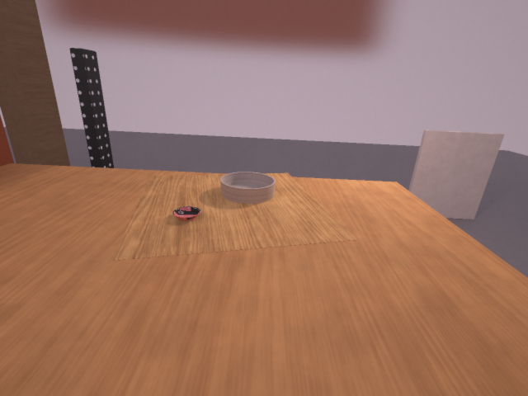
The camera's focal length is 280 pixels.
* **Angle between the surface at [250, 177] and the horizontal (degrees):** 88
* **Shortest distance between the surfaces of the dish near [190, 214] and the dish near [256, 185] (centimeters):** 9.0
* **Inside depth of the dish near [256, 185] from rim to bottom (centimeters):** 3.0
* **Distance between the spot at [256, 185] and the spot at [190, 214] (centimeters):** 22.4
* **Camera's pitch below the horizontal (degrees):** 22
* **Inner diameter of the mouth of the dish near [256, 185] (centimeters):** 12.2
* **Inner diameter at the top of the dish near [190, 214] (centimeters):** 4.8
